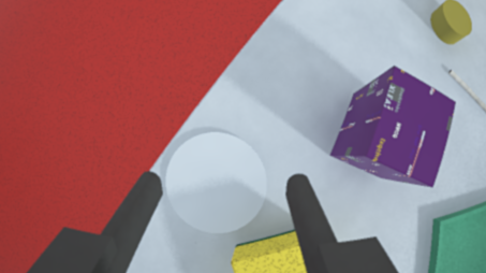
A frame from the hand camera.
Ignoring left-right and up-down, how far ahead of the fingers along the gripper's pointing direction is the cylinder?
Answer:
about 3.6 inches
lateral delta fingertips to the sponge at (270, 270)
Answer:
right by 1.3 inches
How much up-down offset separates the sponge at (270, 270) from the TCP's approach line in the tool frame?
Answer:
down by 3.2 inches
